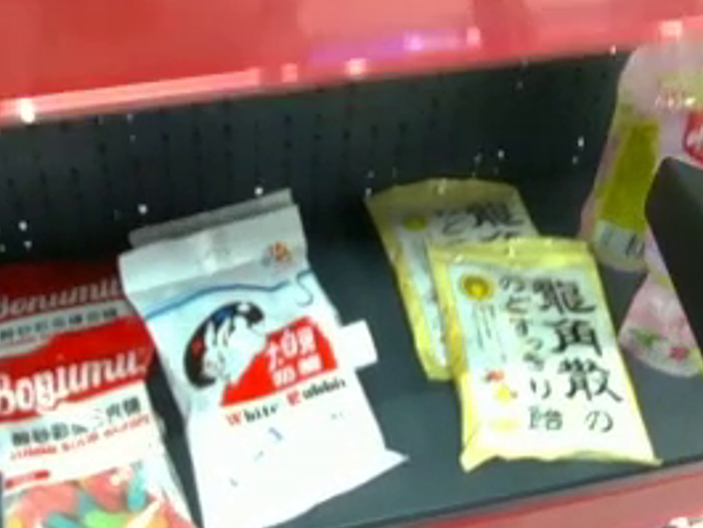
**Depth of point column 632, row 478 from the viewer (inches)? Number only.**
24.4

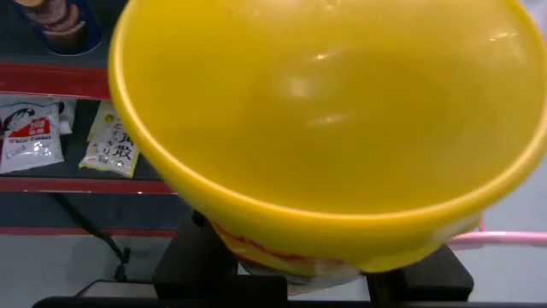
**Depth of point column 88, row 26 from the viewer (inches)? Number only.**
12.3

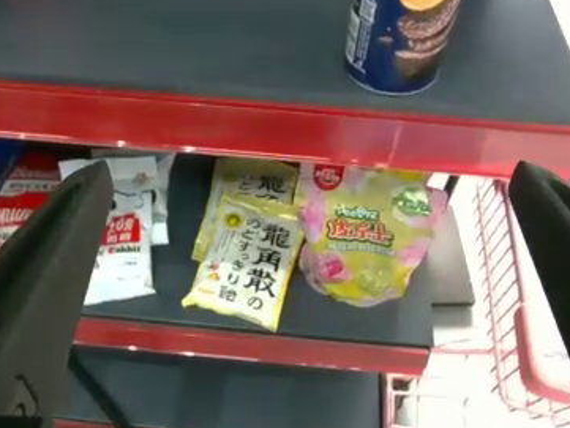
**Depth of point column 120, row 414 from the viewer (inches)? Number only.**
39.2

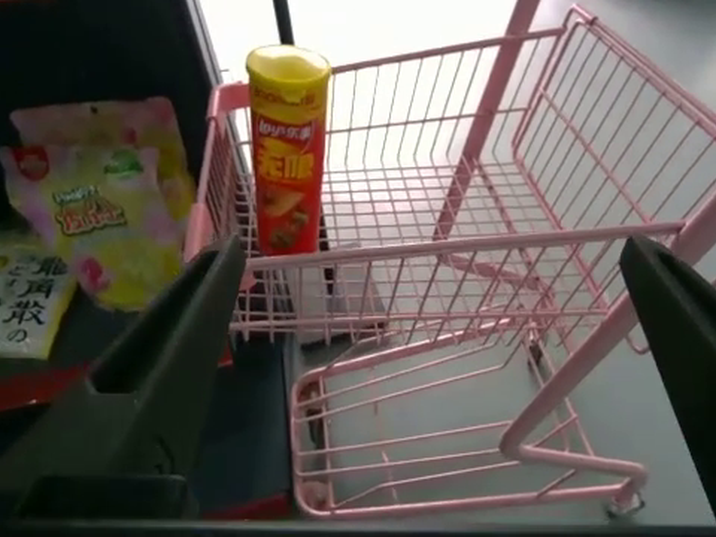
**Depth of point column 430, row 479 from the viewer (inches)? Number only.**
36.1

